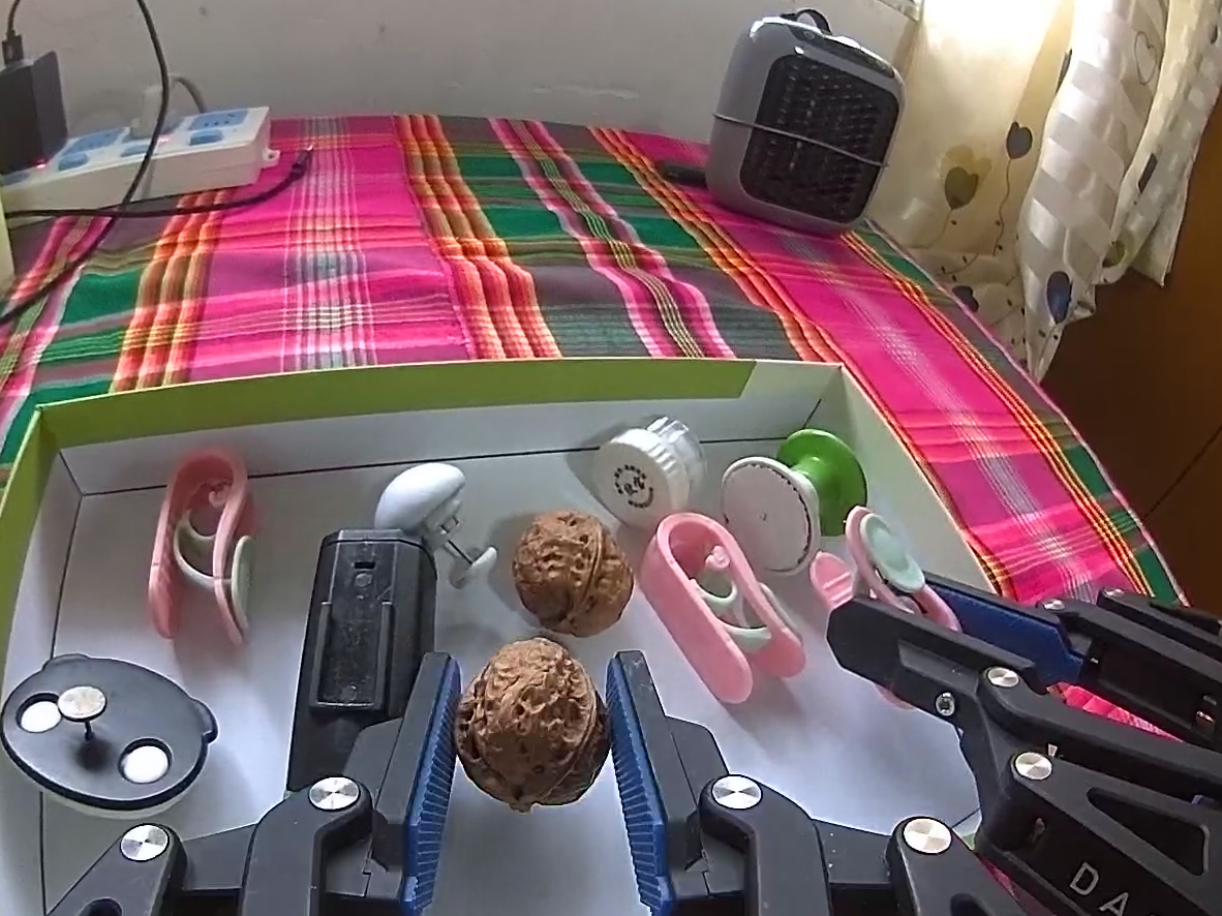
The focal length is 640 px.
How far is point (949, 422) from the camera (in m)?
0.252
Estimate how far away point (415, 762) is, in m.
0.086
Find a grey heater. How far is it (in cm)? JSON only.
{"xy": [806, 123], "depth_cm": 30.0}
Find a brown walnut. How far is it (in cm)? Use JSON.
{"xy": [529, 725], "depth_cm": 10.0}
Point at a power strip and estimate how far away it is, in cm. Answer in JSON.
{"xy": [203, 163], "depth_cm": 26.7}
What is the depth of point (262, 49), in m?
0.370
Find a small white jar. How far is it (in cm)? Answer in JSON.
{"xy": [651, 469], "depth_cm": 15.9}
